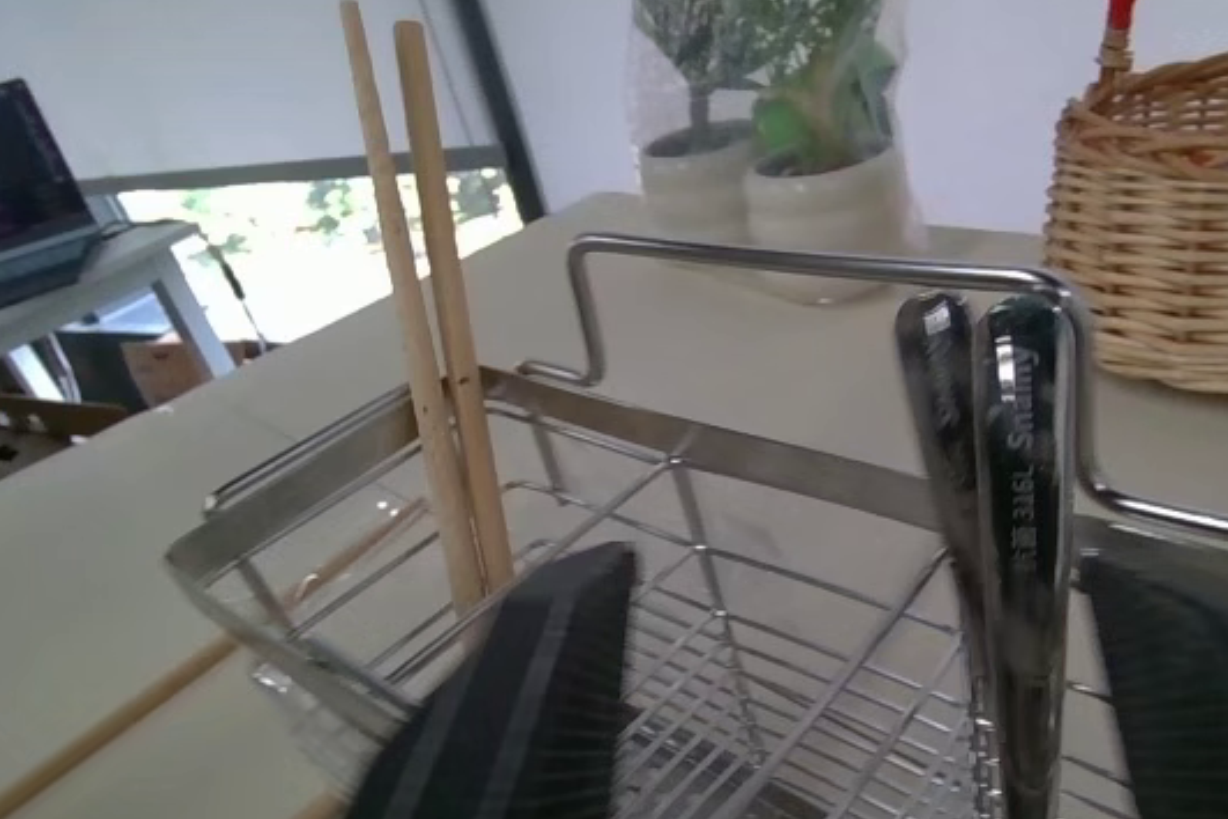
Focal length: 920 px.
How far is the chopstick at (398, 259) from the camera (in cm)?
20.3
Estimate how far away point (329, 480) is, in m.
0.206
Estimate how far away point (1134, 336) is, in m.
0.375
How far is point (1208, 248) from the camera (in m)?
0.343
